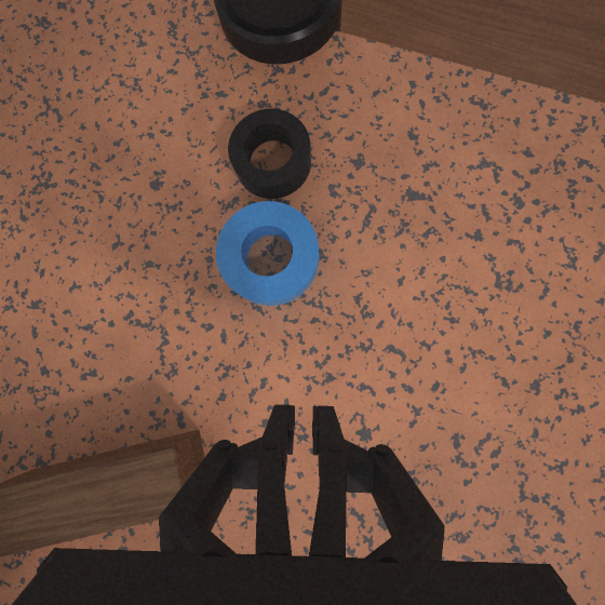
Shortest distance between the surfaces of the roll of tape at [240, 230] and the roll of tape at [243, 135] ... 10 millimetres
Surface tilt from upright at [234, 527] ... 90 degrees
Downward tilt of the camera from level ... 82 degrees
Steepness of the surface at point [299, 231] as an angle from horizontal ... 0 degrees
